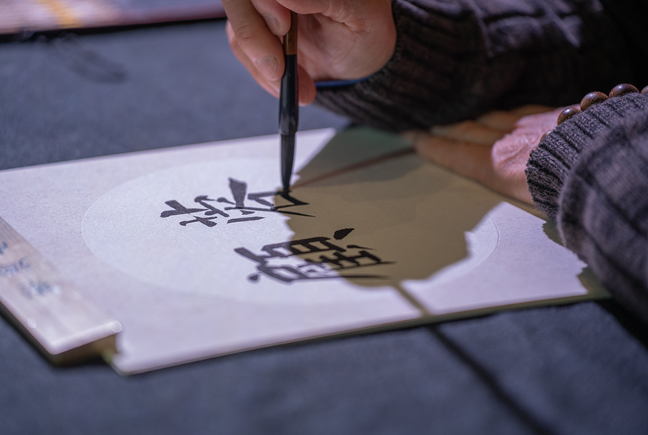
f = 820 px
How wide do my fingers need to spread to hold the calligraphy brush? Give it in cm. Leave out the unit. 1.3
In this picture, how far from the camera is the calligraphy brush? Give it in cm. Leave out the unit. 56.8
